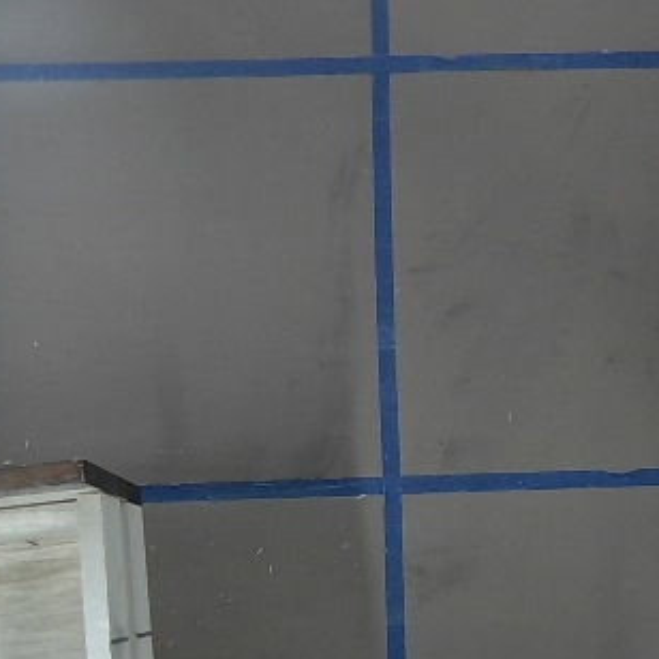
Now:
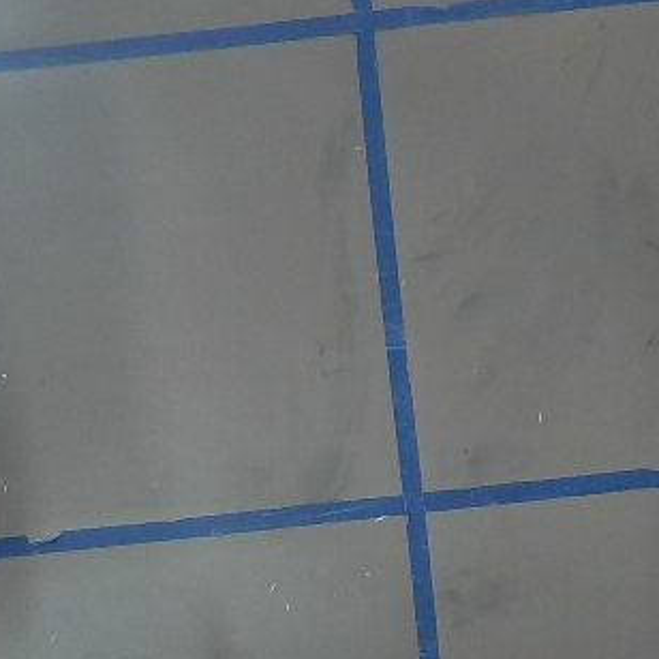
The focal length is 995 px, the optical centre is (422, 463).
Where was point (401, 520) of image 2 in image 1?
[379, 500]
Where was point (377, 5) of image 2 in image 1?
[393, 51]
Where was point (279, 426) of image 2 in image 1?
[277, 408]
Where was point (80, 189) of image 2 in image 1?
[119, 187]
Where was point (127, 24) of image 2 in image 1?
[174, 50]
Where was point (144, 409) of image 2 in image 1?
[158, 383]
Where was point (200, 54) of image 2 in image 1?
[235, 80]
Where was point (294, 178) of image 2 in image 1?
[309, 193]
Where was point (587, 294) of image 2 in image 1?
[559, 313]
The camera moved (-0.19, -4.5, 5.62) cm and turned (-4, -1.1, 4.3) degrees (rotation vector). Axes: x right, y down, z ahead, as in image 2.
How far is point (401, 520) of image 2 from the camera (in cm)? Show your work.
Match in image 1: (379, 500)
Lens distortion: small
Corrected for the turn = (379, 500) rotated by (4, 1.1, -4.3) degrees = (398, 433)
Disparity in y = 433 − 520 = -87 px
Pixels from centre = 433 − 463 = -30 px
Depth = (focal length × move down − pixels from centre × move ahead) ÷ disparity = (995 × (-4.5) − (-30) × 5.62) ÷ (-87) = (-4477.5 − (-168.6)) ÷ (-87) = -4308.9 ÷ (-87) = 49.5 cm
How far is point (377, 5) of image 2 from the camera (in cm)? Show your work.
Match in image 1: (393, 51)
Lens distortion: small
Corrected for the turn = (393, 51) rotated by (4, 1.1, -4.3) degrees = (377, -30)
Disparity in y = -30 − 5 = -35 px
Pixels from centre = -30 − 463 = -493 px
Depth = (focal length × move down − pixels from centre × move ahead) ÷ disparity = (995 × (-4.5) − (-493) × 5.62) ÷ (-35) = (-4477.5 − (-2770.66)) ÷ (-35) = -1706.84 ÷ (-35) = 48.8 cm
